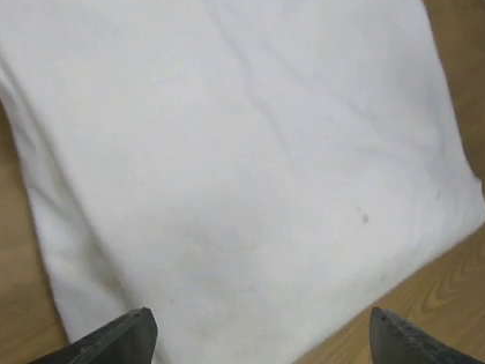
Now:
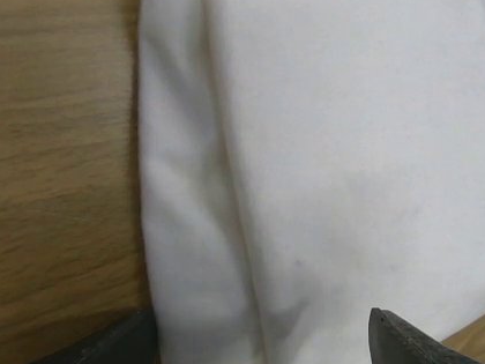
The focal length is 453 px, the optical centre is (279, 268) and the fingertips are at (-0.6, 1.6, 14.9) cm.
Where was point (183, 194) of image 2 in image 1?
[76, 273]
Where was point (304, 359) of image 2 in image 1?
out of view
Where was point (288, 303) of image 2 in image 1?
[170, 328]
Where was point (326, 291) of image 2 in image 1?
[203, 317]
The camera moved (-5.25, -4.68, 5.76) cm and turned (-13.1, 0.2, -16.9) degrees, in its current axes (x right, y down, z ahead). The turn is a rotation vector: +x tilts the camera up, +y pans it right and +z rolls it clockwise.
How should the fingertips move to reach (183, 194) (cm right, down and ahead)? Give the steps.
Match in image 1: (76, 273)
Lens distortion: small
With the camera's turn undone = (76, 273) rotated by (13.1, -0.2, 16.9) degrees = (89, 106)
Shift in x = 89 - 183 = -94 px
Pixels from centre = 89 - 279 = -190 px
Depth = (focal length * move right - pixels from centre * move ahead) / shift = (453 * (-5.25) - (-190) * 5.76) / (-94) = (-2378.25 - (-1094.4)) / (-94) = -1283.85 / (-94) = 13.7 cm
Right of the camera = (x - centre x) * depth / focal length = (183 - 279) * 13.7 / 453 = -2.9 cm
Down from the camera = (y - centre y) * depth / focal length = (194 - 268) * 13.7 / 453 = -2.2 cm
From the fingertips = (right, down, depth) - fingertips = (-2.9, -2.2, 13.7) - (-0.6, 1.6, 14.9) = (-2.3, -3.8, -1.2) cm
Between the fingers? no
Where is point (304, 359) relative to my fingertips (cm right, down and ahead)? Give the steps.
Match in image 1: out of view, so can't triangulate
Estimated depth: about 15.5 cm
Right of the camera = (x - centre x) * depth / focal length = (304 - 279) * 15.5 / 453 = 0.9 cm
Down from the camera = (y - centre y) * depth / focal length = (359 - 268) * 15.5 / 453 = 3.1 cm
From the fingertips = (right, down, depth) - fingertips = (0.9, 3.1, 15.5) - (-0.6, 1.6, 14.9) = (1.5, 1.5, 0.6) cm
Between the fingers? maybe
